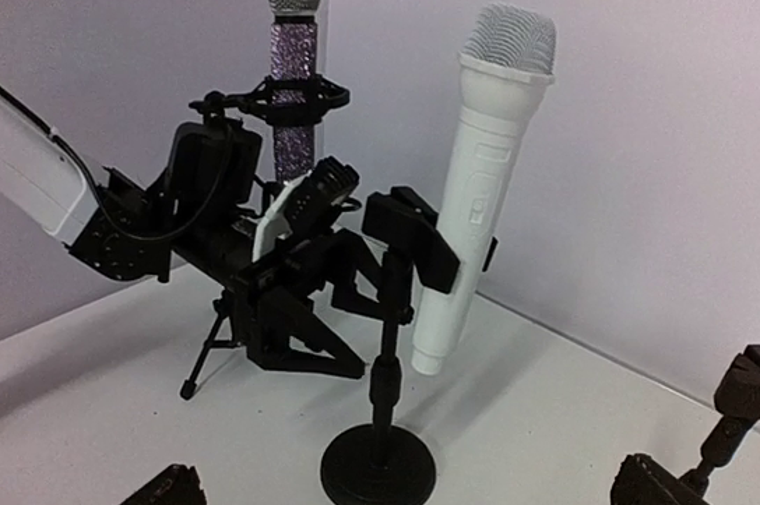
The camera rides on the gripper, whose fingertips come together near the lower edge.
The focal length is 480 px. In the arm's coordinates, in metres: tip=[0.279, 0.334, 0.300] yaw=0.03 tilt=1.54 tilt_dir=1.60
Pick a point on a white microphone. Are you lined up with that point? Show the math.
White microphone: at (507, 56)
Where the gripper would land if lowered straight down: below the image
Error right in the image ≈ 0.043 m
Error up in the image ≈ 0.165 m
Image right, in the arm's axes = (cos(yaw), sin(yaw)) = (cos(0.03), sin(0.03)) = (1.000, 0.030)
Image up, in the arm's axes = (-sin(yaw), cos(yaw)) = (-0.030, 1.000)
Move = error right × image right + error up × image up = 0.043 × (1.000, 0.030) + 0.165 × (-0.030, 1.000) = (0.038, 0.166) m
Goal = tip + move = (0.279, 0.334) + (0.038, 0.166) = (0.317, 0.500) m
Length of the move = √(0.038² + 0.166²) = 0.170 m
Lined up (within 0.02 m)? 0.170 ≥ 0.02, so no
